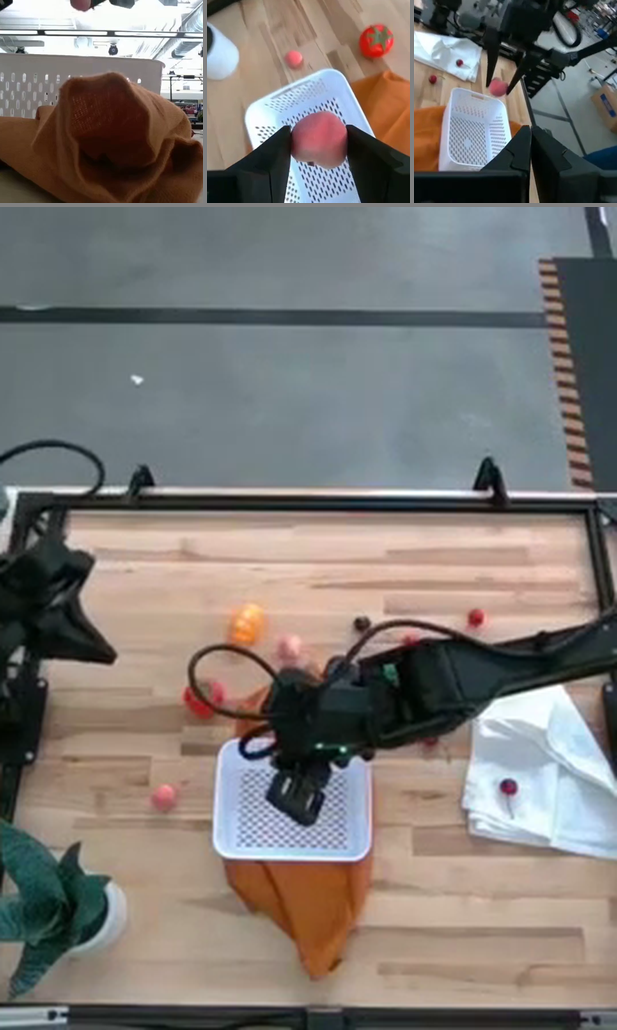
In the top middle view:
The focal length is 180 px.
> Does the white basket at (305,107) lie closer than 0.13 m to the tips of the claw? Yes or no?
no
